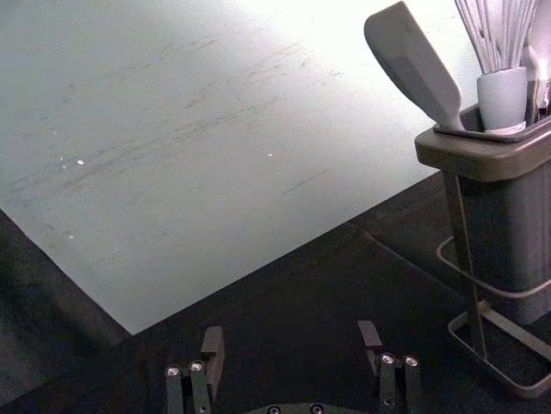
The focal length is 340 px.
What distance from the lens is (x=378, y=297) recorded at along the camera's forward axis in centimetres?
31.4

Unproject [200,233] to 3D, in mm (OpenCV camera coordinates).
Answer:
(-158, 65, 701)

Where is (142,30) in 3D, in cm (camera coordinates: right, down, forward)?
(-22.4, -28.5, 56.0)

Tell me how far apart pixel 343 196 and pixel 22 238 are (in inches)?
24.18

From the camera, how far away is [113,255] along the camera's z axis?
658 mm

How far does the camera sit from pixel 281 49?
2.107ft

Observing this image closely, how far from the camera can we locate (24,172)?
567mm

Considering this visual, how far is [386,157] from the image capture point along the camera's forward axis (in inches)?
31.26

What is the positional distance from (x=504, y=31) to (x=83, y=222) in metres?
0.664

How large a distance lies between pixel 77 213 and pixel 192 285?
0.268 m

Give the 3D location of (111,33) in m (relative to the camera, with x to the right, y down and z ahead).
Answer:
(-0.269, -0.274, 0.546)

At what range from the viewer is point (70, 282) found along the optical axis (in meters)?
0.557

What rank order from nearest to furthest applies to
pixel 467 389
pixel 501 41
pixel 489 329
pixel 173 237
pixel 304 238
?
pixel 501 41 < pixel 467 389 < pixel 489 329 < pixel 173 237 < pixel 304 238

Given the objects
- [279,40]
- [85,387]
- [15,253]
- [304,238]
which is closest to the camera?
[85,387]

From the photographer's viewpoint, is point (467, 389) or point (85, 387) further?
point (85, 387)

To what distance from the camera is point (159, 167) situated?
2.084 ft

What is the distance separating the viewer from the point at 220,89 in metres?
0.628

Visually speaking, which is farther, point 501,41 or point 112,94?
point 112,94

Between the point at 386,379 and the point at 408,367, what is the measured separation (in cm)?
1.0

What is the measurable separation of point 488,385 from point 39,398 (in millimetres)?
428

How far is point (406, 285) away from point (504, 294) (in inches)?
5.09

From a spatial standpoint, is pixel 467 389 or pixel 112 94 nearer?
pixel 467 389

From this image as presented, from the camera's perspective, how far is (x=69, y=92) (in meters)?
0.553
